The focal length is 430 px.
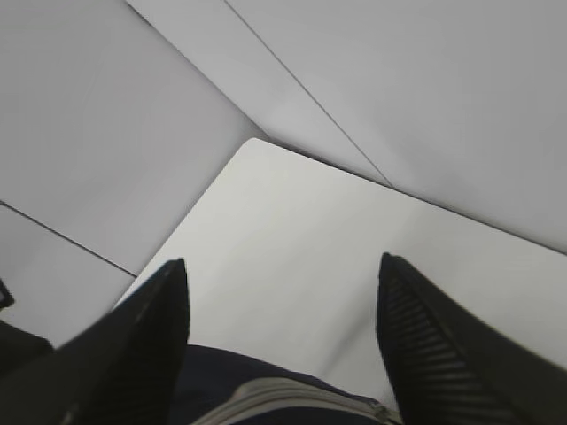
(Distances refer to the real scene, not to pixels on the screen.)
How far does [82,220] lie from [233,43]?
0.470 m

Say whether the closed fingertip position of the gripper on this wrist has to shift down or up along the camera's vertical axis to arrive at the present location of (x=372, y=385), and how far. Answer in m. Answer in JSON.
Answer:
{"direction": "down", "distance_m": 0.133}

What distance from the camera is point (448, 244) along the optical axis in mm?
391

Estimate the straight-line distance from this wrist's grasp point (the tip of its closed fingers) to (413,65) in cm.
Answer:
16.4

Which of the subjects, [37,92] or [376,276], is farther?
[37,92]

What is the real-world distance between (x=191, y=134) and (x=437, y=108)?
59.0 cm

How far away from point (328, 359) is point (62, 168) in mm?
536

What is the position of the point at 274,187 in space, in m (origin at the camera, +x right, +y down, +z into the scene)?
(-0.017, -0.013, 0.663)

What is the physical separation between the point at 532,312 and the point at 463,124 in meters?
0.152

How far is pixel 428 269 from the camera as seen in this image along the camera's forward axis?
393 millimetres

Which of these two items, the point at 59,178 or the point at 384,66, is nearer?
the point at 384,66

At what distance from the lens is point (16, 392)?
0.204 feet

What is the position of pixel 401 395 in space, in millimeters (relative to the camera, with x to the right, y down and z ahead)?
(27, 47, 103)

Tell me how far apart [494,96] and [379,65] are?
7.3 cm

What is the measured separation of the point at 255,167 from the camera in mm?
742

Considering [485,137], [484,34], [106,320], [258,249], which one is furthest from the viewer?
[258,249]

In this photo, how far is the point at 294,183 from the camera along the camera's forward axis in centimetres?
63.0

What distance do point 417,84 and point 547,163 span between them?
0.080 m

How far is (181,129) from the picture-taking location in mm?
774

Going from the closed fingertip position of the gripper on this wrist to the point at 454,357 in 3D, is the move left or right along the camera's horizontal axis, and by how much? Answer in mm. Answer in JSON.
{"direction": "right", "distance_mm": 30}

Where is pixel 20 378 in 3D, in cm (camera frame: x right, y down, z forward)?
(-4.0, 2.8, 6.7)

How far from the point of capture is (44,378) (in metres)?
0.066

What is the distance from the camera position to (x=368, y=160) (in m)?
0.454

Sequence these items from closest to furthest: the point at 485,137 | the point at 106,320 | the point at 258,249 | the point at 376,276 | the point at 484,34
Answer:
the point at 106,320
the point at 484,34
the point at 485,137
the point at 376,276
the point at 258,249

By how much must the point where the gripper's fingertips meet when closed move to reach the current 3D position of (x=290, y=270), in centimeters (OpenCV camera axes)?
(0.7, 6.5, 40.8)

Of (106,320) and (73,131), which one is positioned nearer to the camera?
(106,320)

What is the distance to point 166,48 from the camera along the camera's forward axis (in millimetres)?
725
